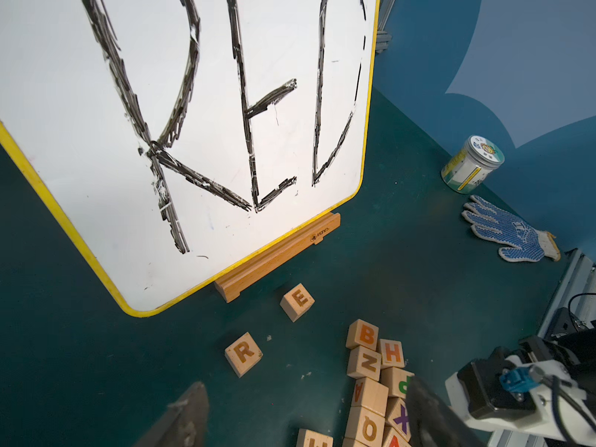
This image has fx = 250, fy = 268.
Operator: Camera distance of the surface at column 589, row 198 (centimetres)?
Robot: approx. 48.7 centimetres
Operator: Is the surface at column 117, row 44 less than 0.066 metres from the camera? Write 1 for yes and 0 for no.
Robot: 0
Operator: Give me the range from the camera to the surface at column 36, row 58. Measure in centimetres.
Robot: approx. 14.3 centimetres
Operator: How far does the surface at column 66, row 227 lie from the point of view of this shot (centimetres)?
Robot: approx. 17.5 centimetres
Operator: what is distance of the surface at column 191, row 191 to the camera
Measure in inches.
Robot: approx. 8.7 inches
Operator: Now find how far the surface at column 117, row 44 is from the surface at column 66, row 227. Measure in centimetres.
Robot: approx. 11.6 centimetres
